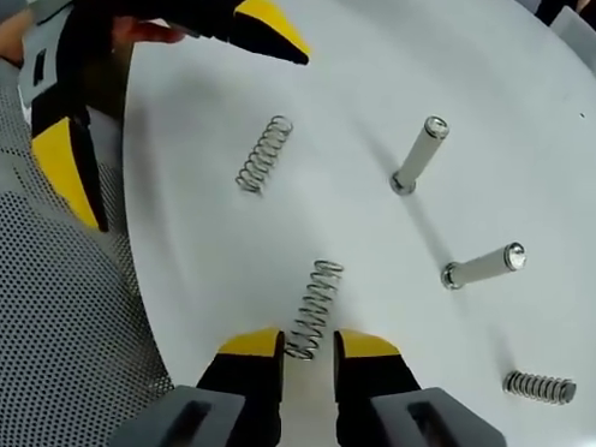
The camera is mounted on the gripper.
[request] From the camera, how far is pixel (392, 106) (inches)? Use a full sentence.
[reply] In camera coordinates, pixel (392, 106) has a depth of 6.7 inches.
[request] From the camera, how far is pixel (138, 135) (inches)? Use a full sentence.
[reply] In camera coordinates, pixel (138, 135) has a depth of 7.0 inches.
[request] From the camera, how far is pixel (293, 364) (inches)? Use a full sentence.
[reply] In camera coordinates, pixel (293, 364) has a depth of 4.6 inches.
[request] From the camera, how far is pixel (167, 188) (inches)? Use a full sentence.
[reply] In camera coordinates, pixel (167, 188) has a depth of 6.2 inches.
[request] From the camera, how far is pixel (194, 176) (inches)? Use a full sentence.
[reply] In camera coordinates, pixel (194, 176) has a depth of 6.2 inches.
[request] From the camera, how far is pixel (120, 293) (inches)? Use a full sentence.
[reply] In camera coordinates, pixel (120, 293) has a depth of 5.7 inches.
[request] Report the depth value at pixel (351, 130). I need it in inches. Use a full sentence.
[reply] The camera is separated from pixel (351, 130) by 6.5 inches.
